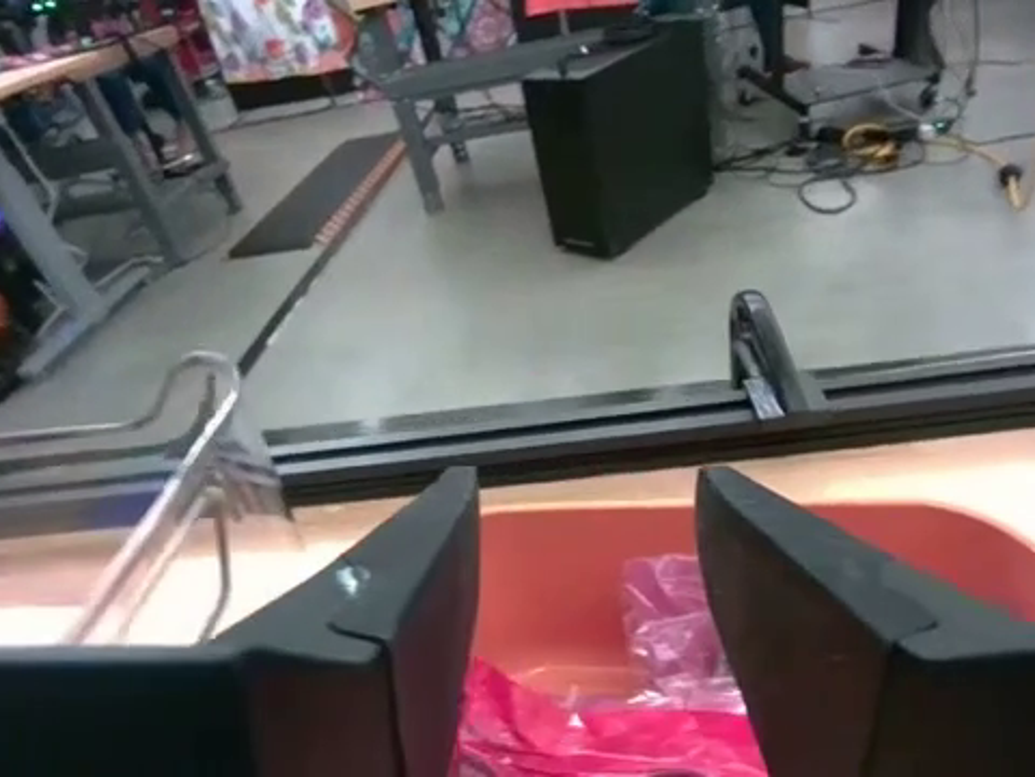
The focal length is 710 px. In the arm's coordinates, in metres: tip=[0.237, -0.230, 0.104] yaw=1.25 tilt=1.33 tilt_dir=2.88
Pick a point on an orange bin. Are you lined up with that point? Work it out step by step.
Orange bin: at (975, 573)
Where the gripper would land if lowered vertically: (674, 757)
Error right in the image ≈ 0.078 m
Error up in the image ≈ 0.030 m
Image right, in the arm's axes = (cos(yaw), sin(yaw)) = (cos(1.25), sin(1.25)) = (0.315, 0.949)
Image up, in the arm's axes = (-sin(yaw), cos(yaw)) = (-0.949, 0.315)
Move = error right · image right + error up · image up = 0.078 · (0.315, 0.949) + 0.030 · (-0.949, 0.315) = (-0.004, 0.083) m
Goal = tip + move = (0.237, -0.230) + (-0.004, 0.083) = (0.233, -0.147) m
Length of the move = √((-0.004)² + 0.083²) = 0.083 m
Lined up (within 0.02 m)? 0.083 ≥ 0.02, so no
